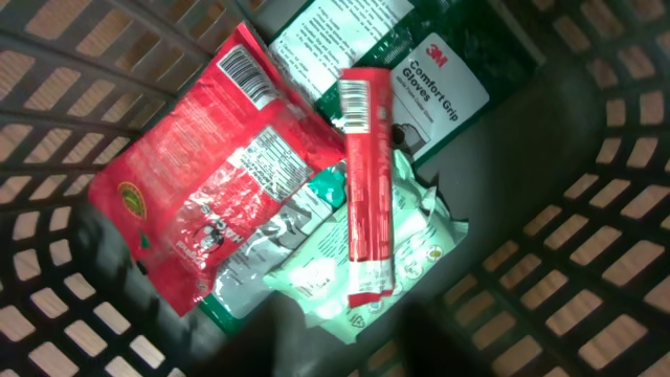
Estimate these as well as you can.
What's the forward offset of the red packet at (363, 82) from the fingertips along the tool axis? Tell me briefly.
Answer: Something like 5.5 inches.
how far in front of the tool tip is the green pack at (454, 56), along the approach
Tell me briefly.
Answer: 6.8 inches or so.
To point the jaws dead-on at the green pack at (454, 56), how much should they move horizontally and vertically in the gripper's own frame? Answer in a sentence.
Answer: Translate 3.1 inches to the right and 2.1 inches up.
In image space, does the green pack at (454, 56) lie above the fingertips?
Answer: Yes.
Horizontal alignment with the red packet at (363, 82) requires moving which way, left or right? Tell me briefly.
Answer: My answer: right.
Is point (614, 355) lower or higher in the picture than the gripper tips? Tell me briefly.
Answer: In the picture, point (614, 355) appears lower than the gripper tips.
